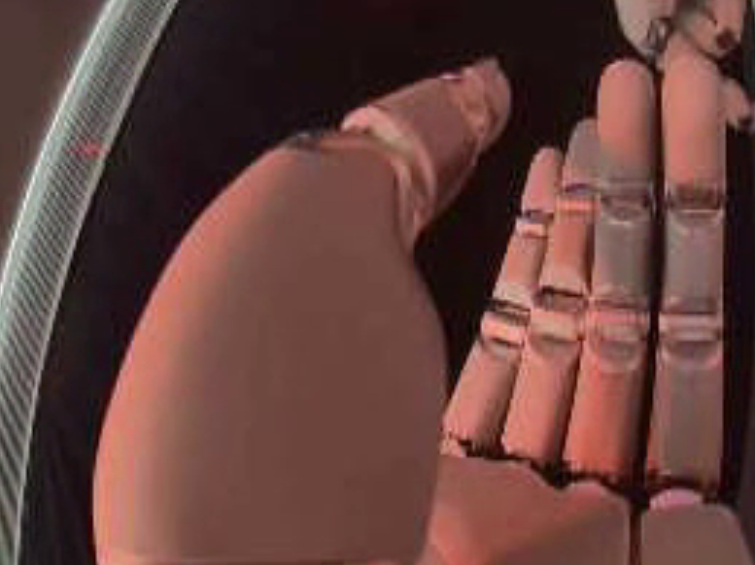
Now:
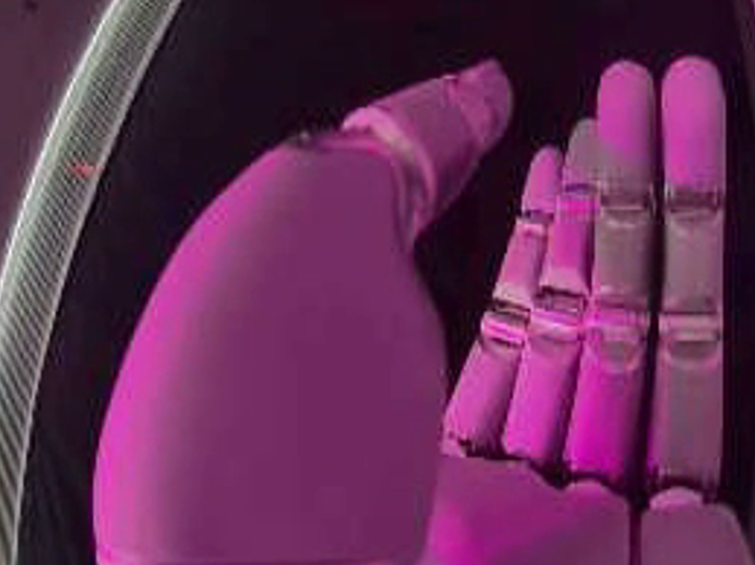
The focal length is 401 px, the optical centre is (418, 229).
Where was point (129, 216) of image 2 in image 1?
[135, 198]
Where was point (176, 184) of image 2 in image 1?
[182, 166]
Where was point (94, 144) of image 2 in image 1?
[99, 126]
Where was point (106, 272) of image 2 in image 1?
[111, 253]
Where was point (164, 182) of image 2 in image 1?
[170, 164]
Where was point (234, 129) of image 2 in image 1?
[241, 112]
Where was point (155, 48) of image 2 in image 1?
[161, 31]
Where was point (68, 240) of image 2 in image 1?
[73, 222]
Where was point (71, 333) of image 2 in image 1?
[76, 314]
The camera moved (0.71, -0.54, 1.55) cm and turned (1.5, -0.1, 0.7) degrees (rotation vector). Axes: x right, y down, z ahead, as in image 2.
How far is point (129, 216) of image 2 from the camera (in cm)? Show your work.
Match in image 1: (135, 198)
Lens distortion: too large to triangulate
Depth by eye: about 83.0 cm
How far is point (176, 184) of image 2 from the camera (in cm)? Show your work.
Match in image 1: (182, 166)
Lens distortion: too large to triangulate
Depth by eye: about 79.1 cm
